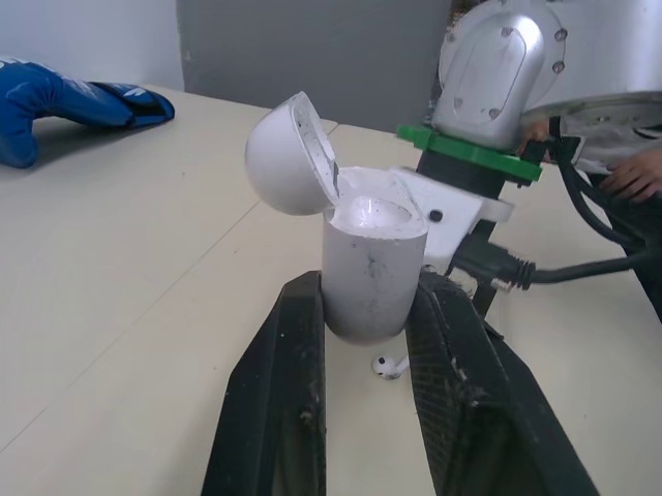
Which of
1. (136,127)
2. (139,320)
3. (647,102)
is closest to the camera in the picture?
(647,102)

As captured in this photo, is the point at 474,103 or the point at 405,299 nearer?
the point at 405,299

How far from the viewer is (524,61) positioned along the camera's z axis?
0.170 meters

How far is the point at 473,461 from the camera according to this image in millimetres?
62

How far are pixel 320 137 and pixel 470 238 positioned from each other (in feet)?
0.389

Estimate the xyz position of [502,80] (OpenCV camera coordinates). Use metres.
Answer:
(0.074, -0.073, 0.175)

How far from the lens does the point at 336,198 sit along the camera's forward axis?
0.080 meters

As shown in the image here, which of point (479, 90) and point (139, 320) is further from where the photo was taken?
point (139, 320)

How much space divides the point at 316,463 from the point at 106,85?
61.2 cm

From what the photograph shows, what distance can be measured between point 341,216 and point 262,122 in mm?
23

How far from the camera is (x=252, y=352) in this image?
67mm

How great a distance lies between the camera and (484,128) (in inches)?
7.13

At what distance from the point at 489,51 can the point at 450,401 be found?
0.547 ft

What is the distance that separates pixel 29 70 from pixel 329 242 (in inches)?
19.88

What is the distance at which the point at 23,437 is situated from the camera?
19.9 centimetres

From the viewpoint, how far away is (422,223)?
2.98 inches

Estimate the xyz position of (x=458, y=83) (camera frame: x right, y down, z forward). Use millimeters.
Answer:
(59, -76, 186)

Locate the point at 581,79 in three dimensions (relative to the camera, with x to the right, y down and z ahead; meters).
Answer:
(0.101, -0.069, 0.162)

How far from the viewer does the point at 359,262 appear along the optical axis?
75mm

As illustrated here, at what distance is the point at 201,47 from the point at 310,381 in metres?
0.923

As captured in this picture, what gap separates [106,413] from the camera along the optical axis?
21.1 centimetres

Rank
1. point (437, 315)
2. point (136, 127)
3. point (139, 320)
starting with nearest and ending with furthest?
point (437, 315) → point (139, 320) → point (136, 127)

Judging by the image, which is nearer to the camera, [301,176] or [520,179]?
[301,176]
